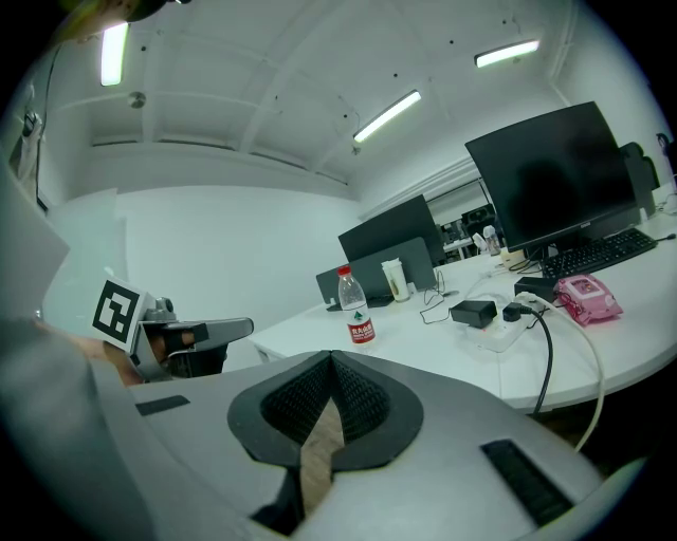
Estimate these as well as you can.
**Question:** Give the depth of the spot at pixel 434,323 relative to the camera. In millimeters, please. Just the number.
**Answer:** 396

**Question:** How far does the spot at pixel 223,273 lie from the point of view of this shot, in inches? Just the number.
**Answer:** 58.0

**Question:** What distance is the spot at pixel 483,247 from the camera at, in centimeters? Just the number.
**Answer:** 91.7

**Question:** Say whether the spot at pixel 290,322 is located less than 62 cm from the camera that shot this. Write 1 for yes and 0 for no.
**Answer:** 0

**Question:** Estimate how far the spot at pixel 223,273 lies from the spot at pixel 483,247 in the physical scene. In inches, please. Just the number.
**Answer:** 91.6

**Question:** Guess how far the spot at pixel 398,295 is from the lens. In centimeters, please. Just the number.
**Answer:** 68.2

